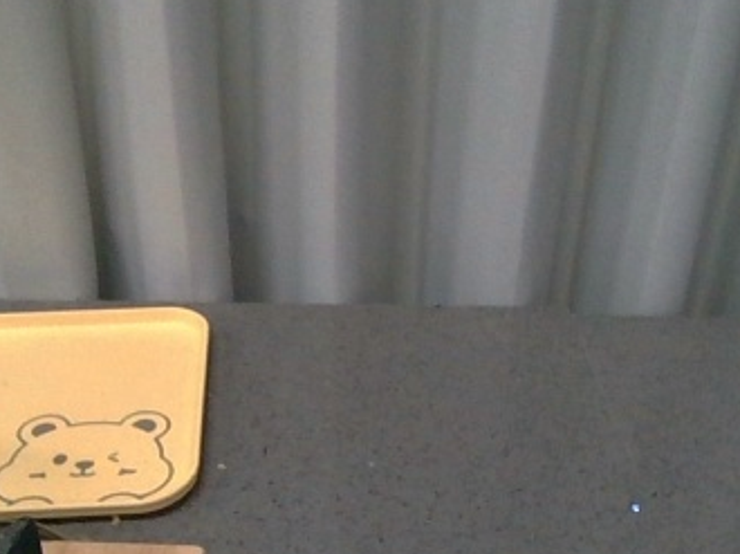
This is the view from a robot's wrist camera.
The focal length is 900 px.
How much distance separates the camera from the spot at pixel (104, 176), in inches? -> 28.0 inches.
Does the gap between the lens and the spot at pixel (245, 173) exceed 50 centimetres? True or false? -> True.
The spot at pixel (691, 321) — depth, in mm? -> 714 millimetres.
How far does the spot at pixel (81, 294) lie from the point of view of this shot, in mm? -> 735 millimetres.
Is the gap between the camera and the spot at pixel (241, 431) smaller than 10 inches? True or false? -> False.
